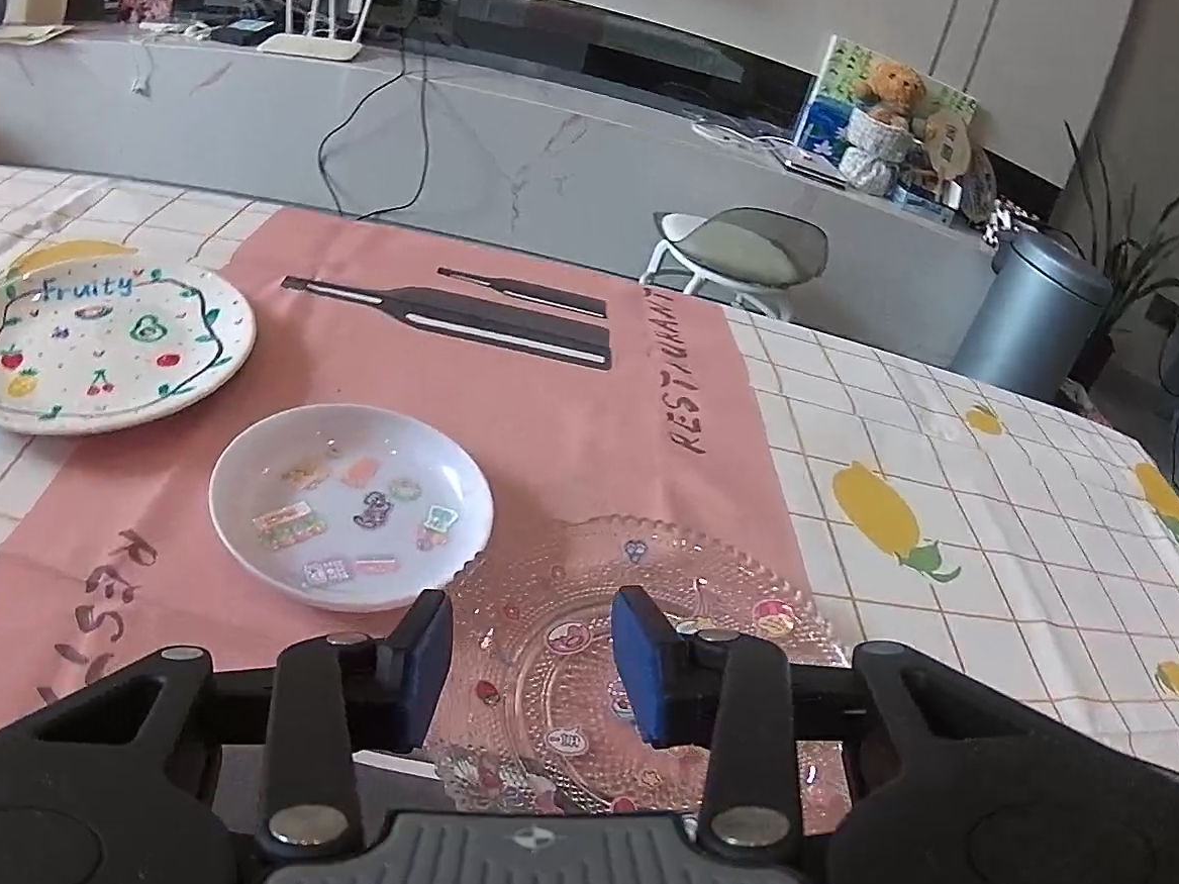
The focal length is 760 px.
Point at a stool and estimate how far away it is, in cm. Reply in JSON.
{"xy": [742, 251], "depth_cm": 111.6}
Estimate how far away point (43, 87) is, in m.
1.248
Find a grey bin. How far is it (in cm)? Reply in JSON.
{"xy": [1034, 313], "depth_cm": 121.1}
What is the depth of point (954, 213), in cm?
140.4
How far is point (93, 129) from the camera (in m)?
1.308
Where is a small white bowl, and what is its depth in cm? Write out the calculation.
Position in the image: (353, 505)
Opposite edges: (209, 508), (492, 508)
Size in the image = 492 - 209 = 283 px
Actual size: about 9.6 cm
Distance from the camera = focal length * actual size / size in the image = 760 * 9.6 / 283 = 25.8 cm
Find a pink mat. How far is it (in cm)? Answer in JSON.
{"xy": [528, 379], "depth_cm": 35.1}
